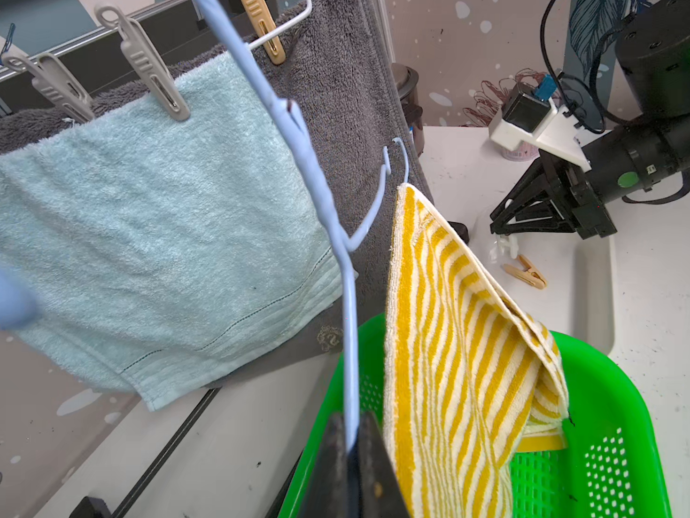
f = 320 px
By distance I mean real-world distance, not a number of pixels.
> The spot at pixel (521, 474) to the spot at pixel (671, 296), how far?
roughly 11.1 in
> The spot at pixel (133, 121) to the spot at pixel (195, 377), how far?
roughly 11.8 in
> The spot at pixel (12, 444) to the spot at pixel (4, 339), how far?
roughly 5.9 in
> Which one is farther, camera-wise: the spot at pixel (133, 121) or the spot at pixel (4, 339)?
the spot at pixel (4, 339)
